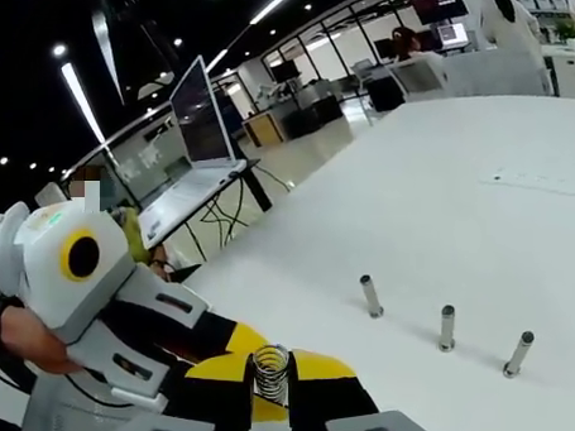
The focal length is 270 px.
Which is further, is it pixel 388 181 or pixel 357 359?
pixel 388 181

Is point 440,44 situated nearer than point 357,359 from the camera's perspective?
No

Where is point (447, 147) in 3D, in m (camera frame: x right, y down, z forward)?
(0.373, -0.164, 0.529)

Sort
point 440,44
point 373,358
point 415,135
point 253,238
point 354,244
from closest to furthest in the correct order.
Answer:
point 373,358, point 354,244, point 253,238, point 415,135, point 440,44

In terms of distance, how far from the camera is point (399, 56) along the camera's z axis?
1675 mm

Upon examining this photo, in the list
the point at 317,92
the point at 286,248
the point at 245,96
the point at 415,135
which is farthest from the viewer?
the point at 245,96

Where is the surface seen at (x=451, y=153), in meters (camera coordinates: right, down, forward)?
(0.360, -0.141, 0.497)

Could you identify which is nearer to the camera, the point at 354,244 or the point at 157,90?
the point at 354,244

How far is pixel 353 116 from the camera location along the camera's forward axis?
4.562 meters

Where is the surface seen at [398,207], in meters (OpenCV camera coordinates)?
(0.190, -0.015, 0.430)

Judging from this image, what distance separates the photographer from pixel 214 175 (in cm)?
57.8

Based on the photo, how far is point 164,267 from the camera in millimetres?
1160

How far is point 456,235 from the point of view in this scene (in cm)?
31.4

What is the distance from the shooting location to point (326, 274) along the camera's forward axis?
377 mm

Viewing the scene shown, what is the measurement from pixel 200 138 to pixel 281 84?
489.9cm

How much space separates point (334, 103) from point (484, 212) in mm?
5014

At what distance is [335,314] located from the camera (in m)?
0.307

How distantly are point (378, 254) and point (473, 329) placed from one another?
7.07 inches

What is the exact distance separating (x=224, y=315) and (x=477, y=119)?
794 millimetres

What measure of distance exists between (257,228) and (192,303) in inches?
18.47

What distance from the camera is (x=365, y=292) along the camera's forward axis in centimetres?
25.9

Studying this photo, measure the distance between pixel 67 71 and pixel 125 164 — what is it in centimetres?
315.8

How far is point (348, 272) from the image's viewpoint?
360 millimetres
